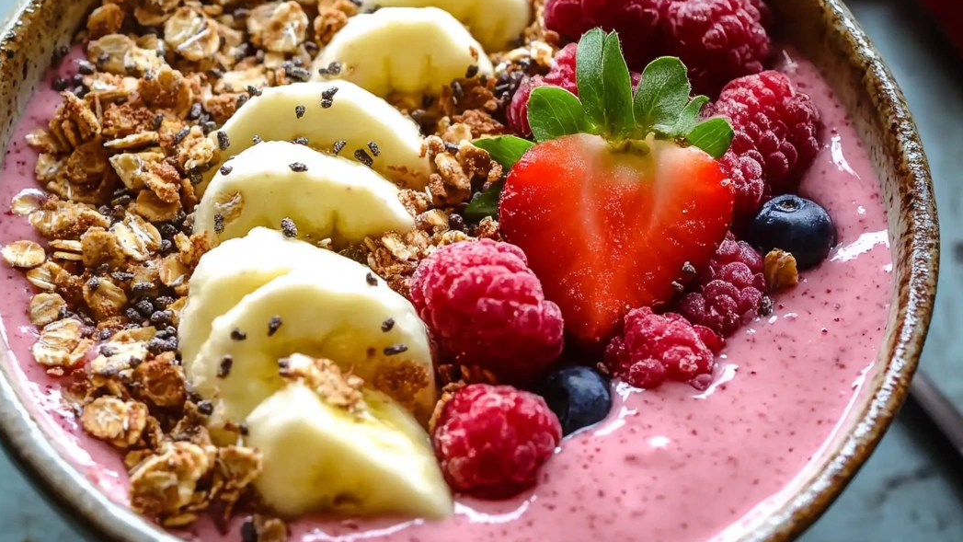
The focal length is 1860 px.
the blueberry seen at column 793, row 230 distance from viewpoint (centimetres) = 28.4
camera range to the raspberry seen at column 487, row 308 (centimetres) = 26.1
the halved strawberry seen at column 613, row 188 depth estimate (centimetres) = 27.8
